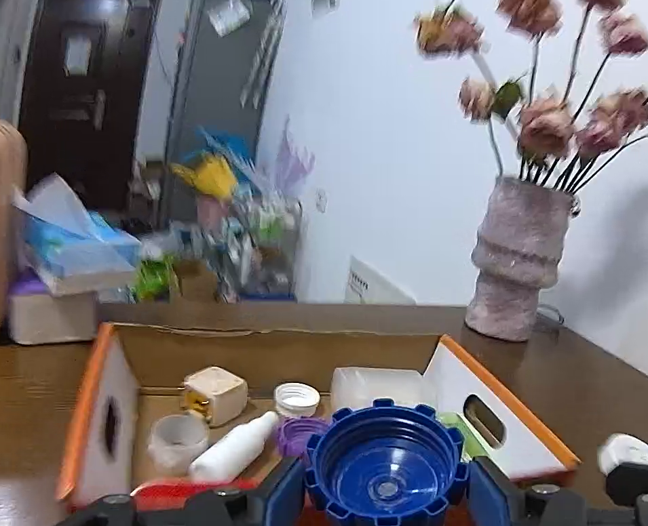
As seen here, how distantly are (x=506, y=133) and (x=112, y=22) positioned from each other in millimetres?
4228

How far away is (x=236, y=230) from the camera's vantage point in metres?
2.33

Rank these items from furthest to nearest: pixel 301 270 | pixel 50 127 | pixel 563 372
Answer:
pixel 50 127 → pixel 301 270 → pixel 563 372

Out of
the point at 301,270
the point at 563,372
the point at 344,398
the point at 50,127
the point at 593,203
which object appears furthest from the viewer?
the point at 50,127

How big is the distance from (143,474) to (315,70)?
2204 mm

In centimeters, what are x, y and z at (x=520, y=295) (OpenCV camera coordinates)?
(28.7, 4.3, 70.5)

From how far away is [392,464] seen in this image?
148 mm

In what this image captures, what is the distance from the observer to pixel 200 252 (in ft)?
9.06

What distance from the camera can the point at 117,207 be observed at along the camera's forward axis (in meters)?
4.49

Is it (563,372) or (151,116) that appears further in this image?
(151,116)

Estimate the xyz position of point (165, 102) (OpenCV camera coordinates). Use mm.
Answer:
(-1482, -1512, 4394)

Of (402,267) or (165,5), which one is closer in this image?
(402,267)

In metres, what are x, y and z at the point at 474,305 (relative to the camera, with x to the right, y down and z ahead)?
(0.230, 0.062, 0.753)

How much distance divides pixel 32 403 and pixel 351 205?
1493 mm

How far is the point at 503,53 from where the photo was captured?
1.07 metres

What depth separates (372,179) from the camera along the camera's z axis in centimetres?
166.9

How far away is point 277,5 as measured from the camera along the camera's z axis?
2870mm

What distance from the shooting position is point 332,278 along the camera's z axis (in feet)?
6.24

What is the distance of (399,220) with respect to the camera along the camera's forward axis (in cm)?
149.2

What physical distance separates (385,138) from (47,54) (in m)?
3.85

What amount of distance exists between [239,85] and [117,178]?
206.3cm

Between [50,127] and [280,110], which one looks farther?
[50,127]

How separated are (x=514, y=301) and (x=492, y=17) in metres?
0.80
